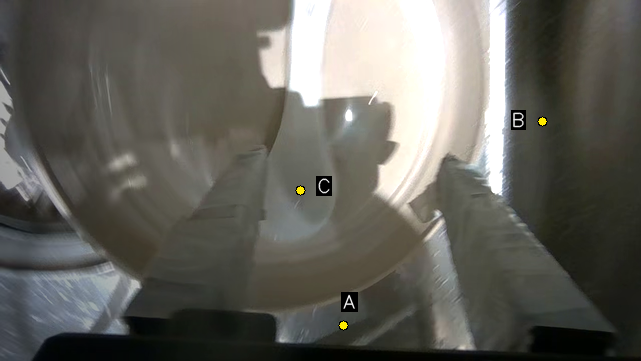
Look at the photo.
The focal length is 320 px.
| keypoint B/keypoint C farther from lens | Keypoint B. |
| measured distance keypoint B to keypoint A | 18.9 centimetres. |
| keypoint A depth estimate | 21.9 centimetres. |
